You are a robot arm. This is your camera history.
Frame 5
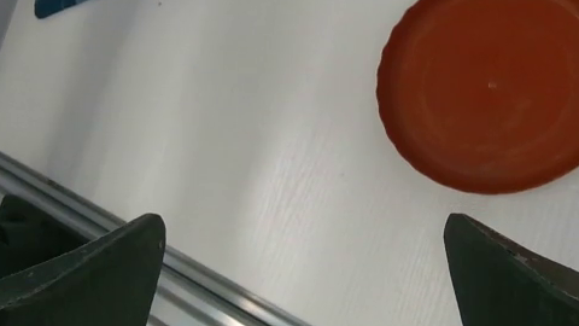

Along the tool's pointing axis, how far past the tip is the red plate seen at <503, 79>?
~18.9 cm
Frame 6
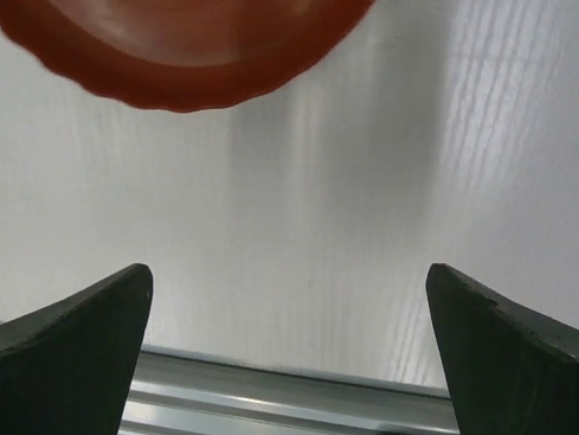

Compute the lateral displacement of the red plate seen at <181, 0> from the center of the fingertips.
4.0 cm left
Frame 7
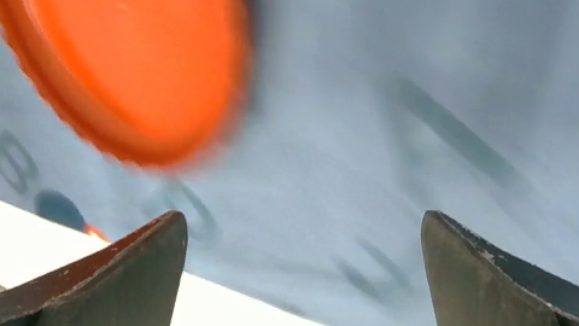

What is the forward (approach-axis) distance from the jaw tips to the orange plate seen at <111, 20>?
~13.9 cm
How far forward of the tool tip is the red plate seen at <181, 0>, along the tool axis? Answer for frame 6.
~8.7 cm
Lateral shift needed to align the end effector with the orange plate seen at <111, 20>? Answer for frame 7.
10.6 cm left
